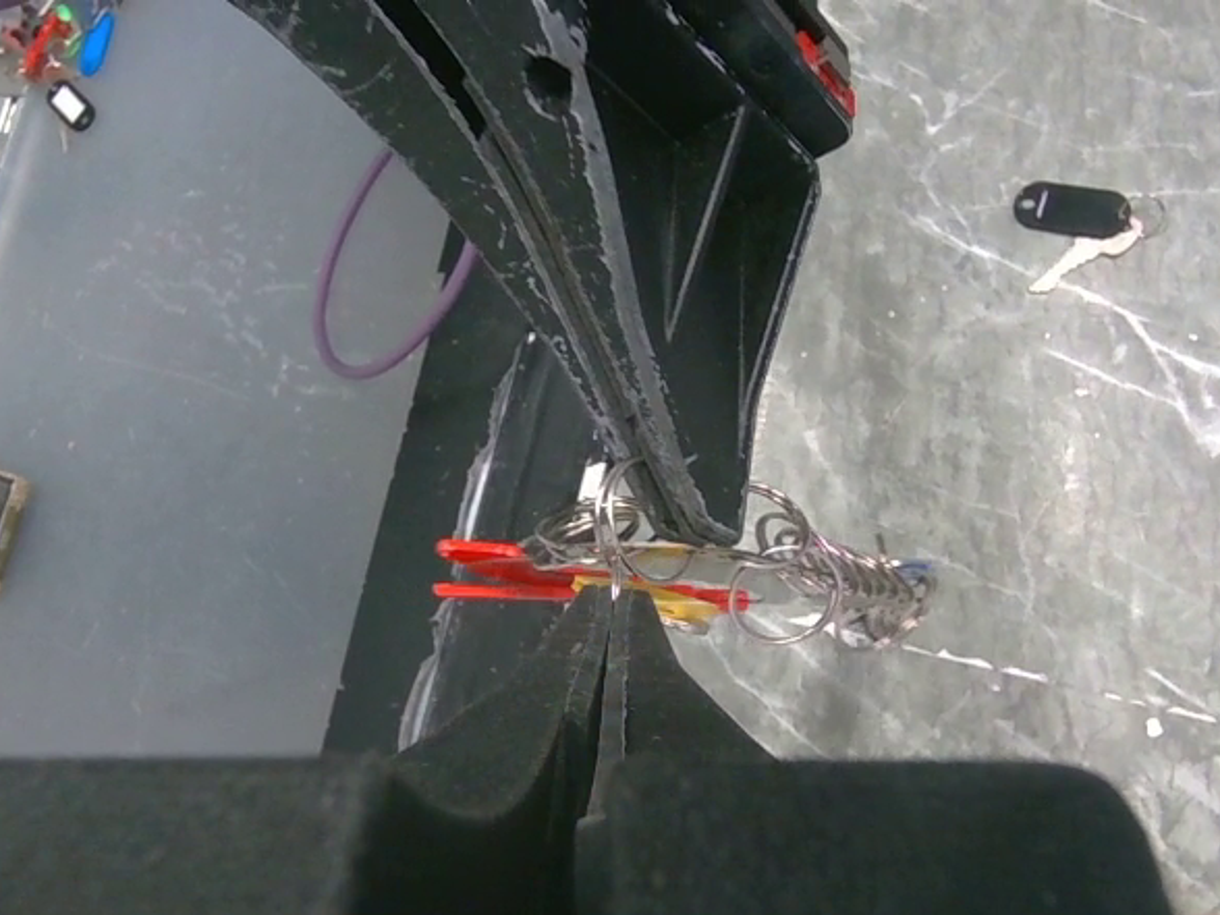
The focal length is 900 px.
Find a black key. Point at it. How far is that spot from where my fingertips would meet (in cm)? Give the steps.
Where the fingertips would meet: pixel (614, 607), depth ≈ 14.9 cm
Black key: pixel (1082, 212), depth ≈ 40.3 cm
Forward = object depth - fingertip depth = 40.3 - 14.9 = 25.4 cm
Right of the fingertips ≈ 20.1 cm
Down from the fingertips ≈ -14.5 cm
Total distance = √(forward² + right² + down²) = √(25.4² + 20.1² + (-14.5)²) = 35.5 cm
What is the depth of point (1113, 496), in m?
0.38
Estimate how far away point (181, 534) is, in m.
0.52
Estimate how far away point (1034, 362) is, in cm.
40.0
